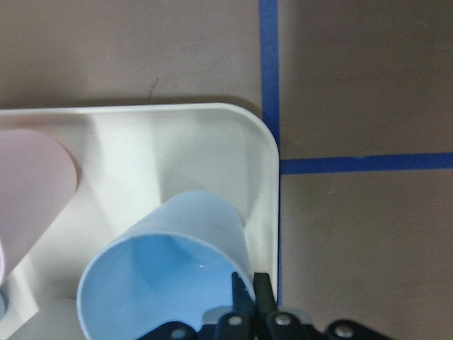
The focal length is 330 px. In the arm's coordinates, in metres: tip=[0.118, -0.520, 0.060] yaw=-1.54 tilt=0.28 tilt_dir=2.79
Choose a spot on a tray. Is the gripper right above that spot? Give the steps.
Tray: at (140, 155)
Spot straight below the gripper: (256, 227)
Error right in the image ~ -0.075 m
Error up in the image ~ 0.047 m
Image right, in the arm's axes = (cos(yaw), sin(yaw)) = (cos(-1.54), sin(-1.54)) = (0.031, -1.000)
Image up, in the arm's axes = (-sin(yaw), cos(yaw)) = (1.000, 0.031)
Move = error right * image right + error up * image up = -0.075 * (0.031, -1.000) + 0.047 * (1.000, 0.031) = (0.045, 0.076) m
Goal = tip + move = (0.118, -0.520) + (0.045, 0.076) = (0.163, -0.444) m
Length of the move = sqrt(0.045**2 + 0.076**2) = 0.088 m
Lined up (within 0.02 m)? 0.088 >= 0.02, so no
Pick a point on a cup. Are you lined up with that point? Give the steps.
Cup: at (165, 272)
Spot straight below the gripper: (256, 227)
Error right in the image ~ -0.055 m
Error up in the image ~ -0.016 m
Image right, in the arm's axes = (cos(yaw), sin(yaw)) = (cos(-1.54), sin(-1.54)) = (0.031, -1.000)
Image up, in the arm's axes = (-sin(yaw), cos(yaw)) = (1.000, 0.031)
Move = error right * image right + error up * image up = -0.055 * (0.031, -1.000) + (-0.016) * (1.000, 0.031) = (-0.018, 0.055) m
Goal = tip + move = (0.118, -0.520) + (-0.018, 0.055) = (0.100, -0.465) m
Length of the move = sqrt((-0.018)**2 + 0.055**2) = 0.058 m
Lined up (within 0.02 m)? 0.058 >= 0.02, so no
